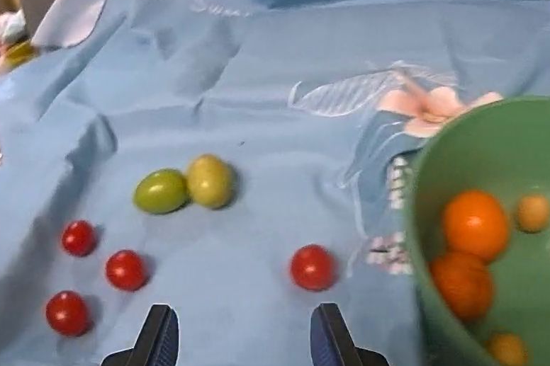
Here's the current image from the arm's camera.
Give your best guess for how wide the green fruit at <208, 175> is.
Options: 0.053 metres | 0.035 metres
0.035 metres
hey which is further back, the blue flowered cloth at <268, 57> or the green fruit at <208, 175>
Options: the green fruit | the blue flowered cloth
the blue flowered cloth
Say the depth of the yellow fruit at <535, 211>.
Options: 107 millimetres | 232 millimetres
232 millimetres
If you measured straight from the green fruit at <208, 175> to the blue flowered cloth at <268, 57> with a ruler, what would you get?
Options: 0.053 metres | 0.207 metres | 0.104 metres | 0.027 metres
0.207 metres
